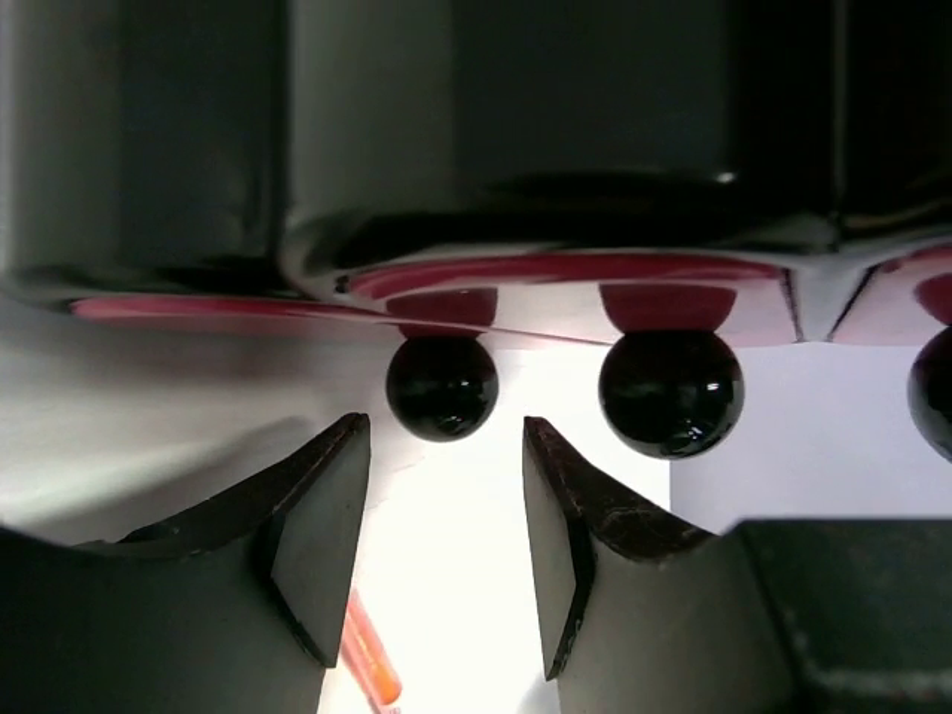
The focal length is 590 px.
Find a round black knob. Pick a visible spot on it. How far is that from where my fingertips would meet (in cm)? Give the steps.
Where the fingertips would meet: at (443, 428), depth ≈ 14.9 cm
Round black knob: at (670, 386), depth ≈ 11.7 cm
Ahead = object depth − fingertip depth = 11.7 − 14.9 = -3.2 cm
Right of the fingertips ≈ 4.6 cm
Down from the fingertips ≈ -1.2 cm
Straight-line distance = √(ahead² + right² + down²) = √((-3.2)² + 4.6² + (-1.2)²) = 5.7 cm
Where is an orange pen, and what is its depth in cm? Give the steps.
Position in the image: (362, 647)
Opposite edges: (347, 665), (382, 648)
Apparent span = √((382 − 347)² + (665 − 648)²) = 39 px
Physical span ≈ 1.2 cm
Depth = focal length × physical span ÷ apparent span = 590 × 1.2 ÷ 39 = 18.2 cm
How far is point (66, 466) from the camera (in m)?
0.109
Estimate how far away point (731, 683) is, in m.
0.040
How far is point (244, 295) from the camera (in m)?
0.075
